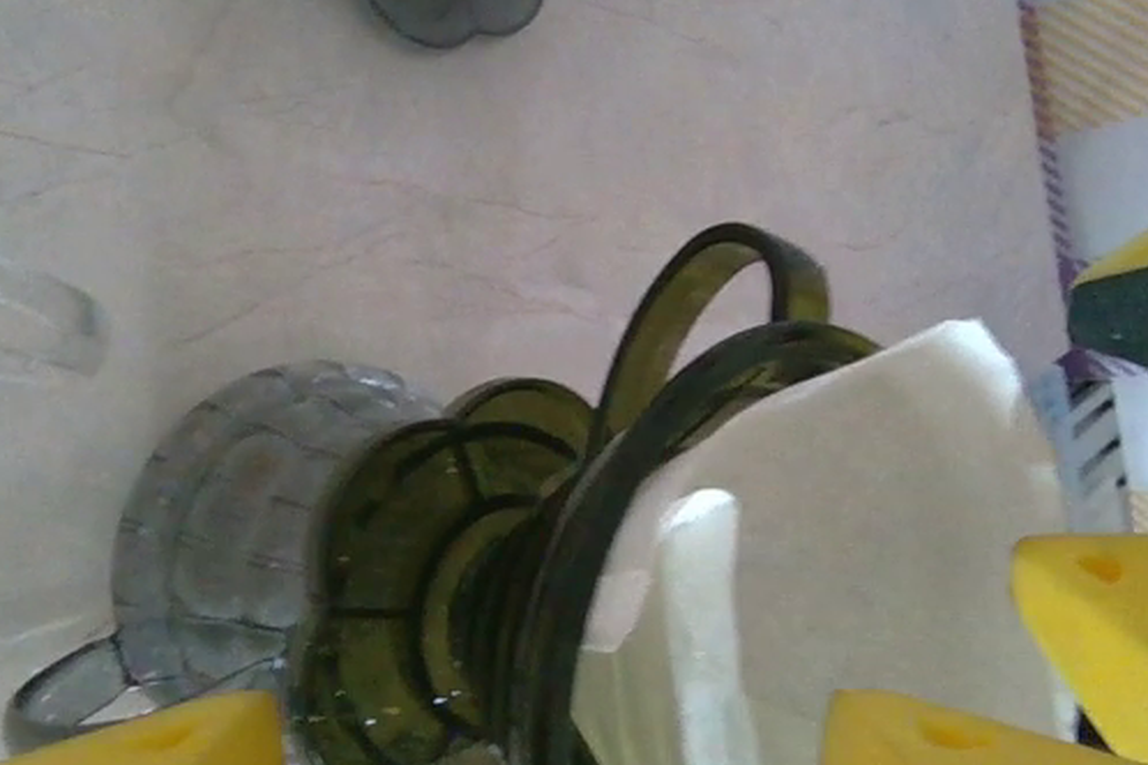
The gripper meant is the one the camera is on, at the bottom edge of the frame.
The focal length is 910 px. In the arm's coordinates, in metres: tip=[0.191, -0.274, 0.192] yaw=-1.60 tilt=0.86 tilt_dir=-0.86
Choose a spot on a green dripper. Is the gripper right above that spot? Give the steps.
Green dripper: pixel (420, 623)
Spot straight below the gripper: (528, 731)
Offset right in the image ≈ 0.031 m (measured parallel to the ground, though from here the point appears left of the landing spot)
Offset up in the image ≈ 0.000 m
Image right, in the arm's axes = (cos(yaw), sin(yaw)) = (cos(-1.60), sin(-1.60)) = (-0.029, -1.000)
Image up, in the arm's axes = (-sin(yaw), cos(yaw)) = (1.000, -0.029)
Move = offset right × image right + offset up × image up = 0.031 × (-0.029, -1.000) + 0.000 × (1.000, -0.029) = (-0.001, -0.031) m
Target = tip + move = (0.191, -0.274) + (-0.001, -0.031) = (0.190, -0.305) m
Distance to move = √((-0.001)² + (-0.031)²) = 0.031 m
Lined up (within 0.02 m)? 0.031 ≥ 0.02, so no
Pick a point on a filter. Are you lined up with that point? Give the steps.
Filter: pixel (856, 512)
Spot straight below the gripper: (528, 731)
Offset right in the image ≈ 0.044 m
Offset up in the image ≈ 0.022 m
Image right, in the arm's axes = (cos(yaw), sin(yaw)) = (cos(-1.60), sin(-1.60)) = (-0.029, -1.000)
Image up, in the arm's axes = (-sin(yaw), cos(yaw)) = (1.000, -0.029)
Move = offset right × image right + offset up × image up = 0.044 × (-0.029, -1.000) + 0.022 × (1.000, -0.029) = (0.021, -0.045) m
Target = tip + move = (0.191, -0.274) + (0.021, -0.045) = (0.212, -0.319) m
Distance to move = √(0.021² + (-0.045)²) = 0.050 m
Lined up (within 0.02 m)? 0.050 ≥ 0.02, so no
